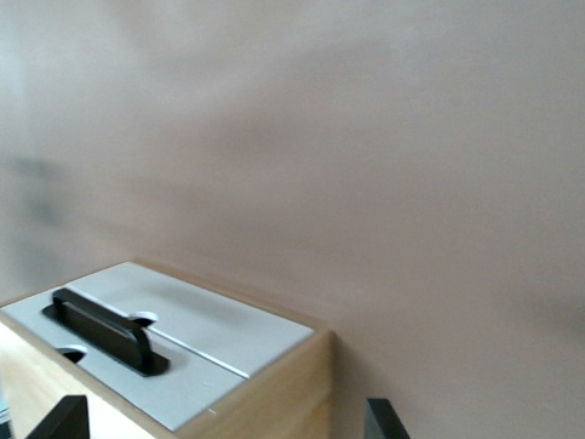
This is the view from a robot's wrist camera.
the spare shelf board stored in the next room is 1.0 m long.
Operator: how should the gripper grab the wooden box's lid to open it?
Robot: close the jaws around the raised bar on top and pull gently, checking first which way the panel moves.
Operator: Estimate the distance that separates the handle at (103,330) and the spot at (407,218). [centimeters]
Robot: Best guess: 29.7cm.
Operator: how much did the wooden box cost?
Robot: i can't tell the price of the box from a photo.
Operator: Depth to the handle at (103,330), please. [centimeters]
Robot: Looks like 43.2cm.
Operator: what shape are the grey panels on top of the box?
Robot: they're flat and roughly rectangular, with rounded cutouts.
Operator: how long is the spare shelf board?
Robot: the spare shelf board is 1.0 m long.
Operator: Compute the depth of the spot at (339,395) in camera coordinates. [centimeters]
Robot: Roughly 48.8cm.
